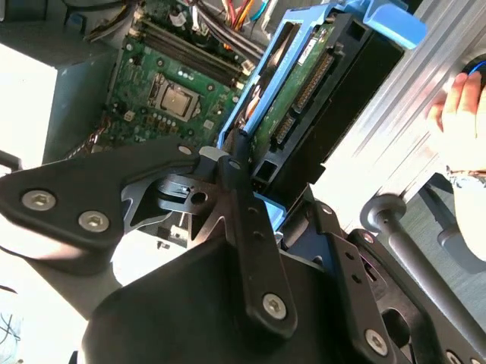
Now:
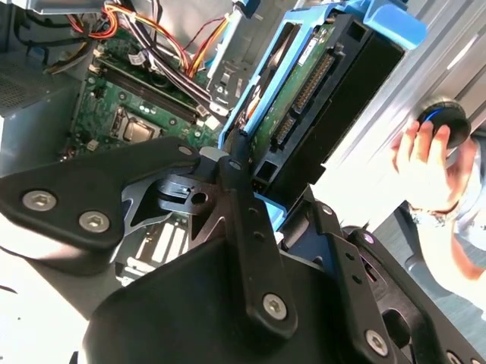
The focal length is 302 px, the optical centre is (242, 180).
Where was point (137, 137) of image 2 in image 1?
[174, 105]
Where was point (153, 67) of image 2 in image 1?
[194, 28]
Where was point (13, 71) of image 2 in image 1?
[56, 36]
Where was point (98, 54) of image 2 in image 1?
[138, 16]
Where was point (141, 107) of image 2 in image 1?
[180, 72]
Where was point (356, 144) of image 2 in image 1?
[395, 105]
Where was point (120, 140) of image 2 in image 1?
[157, 109]
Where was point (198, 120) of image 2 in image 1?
[238, 83]
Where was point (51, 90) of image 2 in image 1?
[93, 54]
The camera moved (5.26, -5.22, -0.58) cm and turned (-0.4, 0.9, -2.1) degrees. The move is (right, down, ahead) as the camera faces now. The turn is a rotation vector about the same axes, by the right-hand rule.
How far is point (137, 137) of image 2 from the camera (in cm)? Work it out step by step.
Same point in image 1: (174, 105)
Lens distortion: small
Without the rotation = (174, 105) rotated by (0.4, -0.9, 2.1) degrees = (172, 100)
Disparity in y = 100 - 137 = -37 px
Pixels from centre = 100 - 180 = -80 px
Depth = (focal length * move down - pixels from centre * move ahead) / disparity = (302 * (-5.22) - (-80) * (-0.58)) / (-37) = (-1576.44 - 46.4) / (-37) = -1622.84 / (-37) = 43.9 cm
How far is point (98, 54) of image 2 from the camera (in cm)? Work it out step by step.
Same point in image 1: (138, 16)
Lens distortion: small
Without the rotation = (138, 16) rotated by (0.4, -0.9, 2.1) degrees = (138, 9)
Disparity in y = 9 - 54 = -45 px
Pixels from centre = 9 - 180 = -171 px
Depth = (focal length * move down - pixels from centre * move ahead) / disparity = (302 * (-5.22) - (-171) * (-0.58)) / (-45) = (-1576.44 - 99.18) / (-45) = -1675.62 / (-45) = 37.2 cm
